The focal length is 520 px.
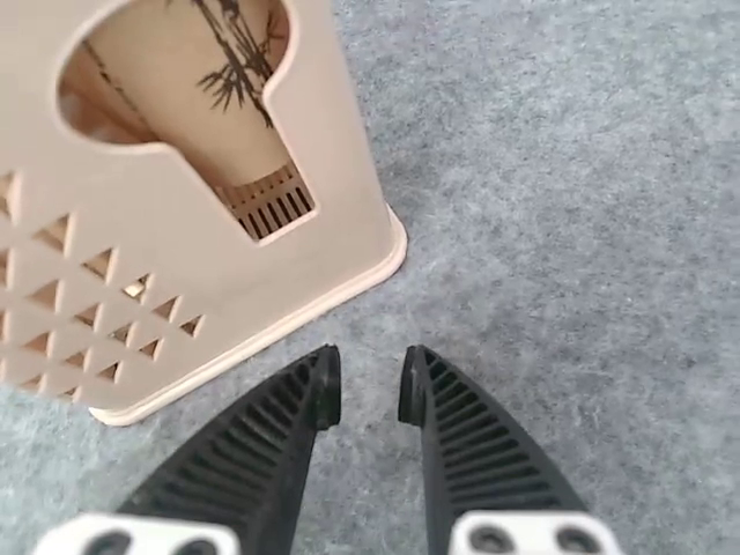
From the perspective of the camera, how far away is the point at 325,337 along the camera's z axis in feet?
0.660

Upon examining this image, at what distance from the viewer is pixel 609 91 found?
0.226 meters

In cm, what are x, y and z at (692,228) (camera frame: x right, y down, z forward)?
(11.4, -1.8, 19.2)

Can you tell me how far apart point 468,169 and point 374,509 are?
138 millimetres

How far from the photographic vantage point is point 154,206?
0.417ft

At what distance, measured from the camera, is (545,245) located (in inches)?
7.88

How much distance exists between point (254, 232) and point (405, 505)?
10.0 cm

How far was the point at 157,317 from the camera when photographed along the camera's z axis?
16.3 centimetres

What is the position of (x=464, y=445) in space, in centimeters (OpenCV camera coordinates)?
(1.5, 3.0, 9.2)

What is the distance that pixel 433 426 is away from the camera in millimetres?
99

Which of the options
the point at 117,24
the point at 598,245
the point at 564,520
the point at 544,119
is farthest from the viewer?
the point at 544,119

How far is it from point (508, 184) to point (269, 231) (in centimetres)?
10.3

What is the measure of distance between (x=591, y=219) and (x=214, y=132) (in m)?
0.143

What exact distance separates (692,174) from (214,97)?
178mm

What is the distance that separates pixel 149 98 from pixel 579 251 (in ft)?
0.501

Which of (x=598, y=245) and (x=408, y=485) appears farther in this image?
(x=598, y=245)

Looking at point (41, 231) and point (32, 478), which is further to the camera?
point (32, 478)

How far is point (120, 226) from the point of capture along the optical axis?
0.417 ft

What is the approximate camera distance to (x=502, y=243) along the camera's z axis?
0.204 meters

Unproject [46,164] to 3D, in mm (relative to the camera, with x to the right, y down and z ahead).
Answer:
(-67, -23, 105)

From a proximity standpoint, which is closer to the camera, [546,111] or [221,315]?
[221,315]

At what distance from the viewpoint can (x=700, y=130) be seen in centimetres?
20.9

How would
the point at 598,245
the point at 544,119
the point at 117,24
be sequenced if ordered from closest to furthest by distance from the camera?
the point at 117,24
the point at 598,245
the point at 544,119
